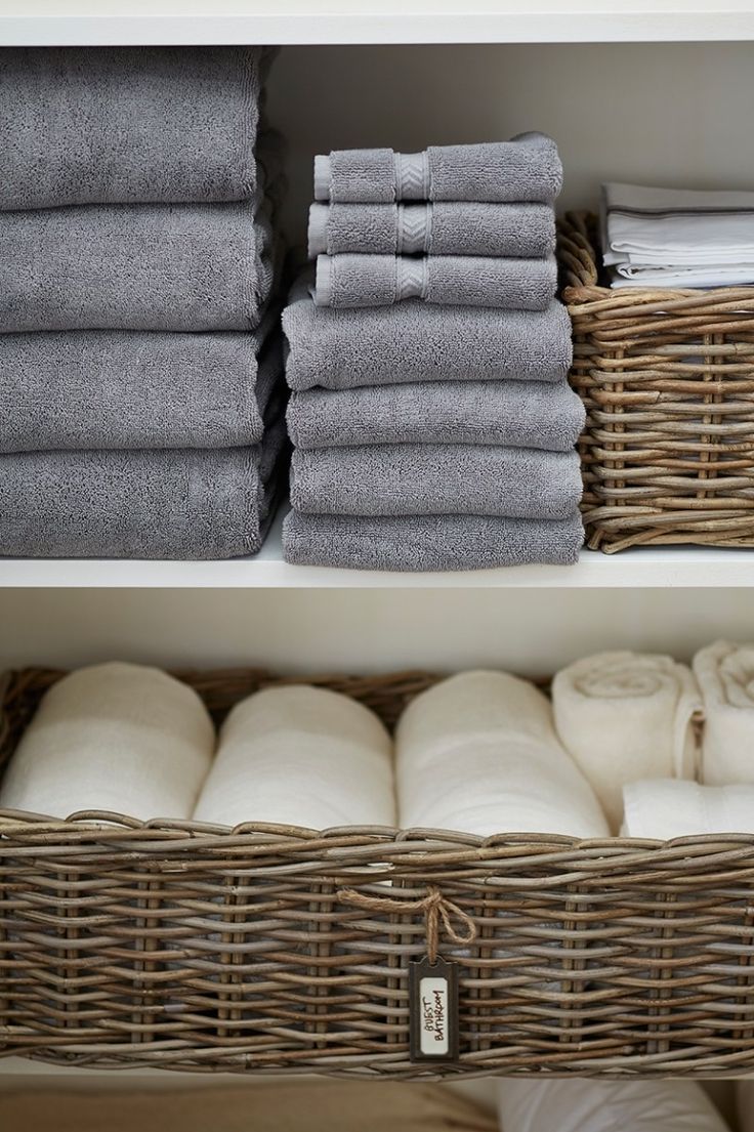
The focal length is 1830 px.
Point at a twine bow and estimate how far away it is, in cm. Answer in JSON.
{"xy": [424, 906], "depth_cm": 120.6}
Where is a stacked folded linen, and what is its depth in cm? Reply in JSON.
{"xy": [432, 365], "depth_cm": 118.0}
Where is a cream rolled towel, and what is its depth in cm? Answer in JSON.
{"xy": [491, 762], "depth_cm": 136.7}
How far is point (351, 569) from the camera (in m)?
1.23
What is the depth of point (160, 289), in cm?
118.3
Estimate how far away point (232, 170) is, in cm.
116.5
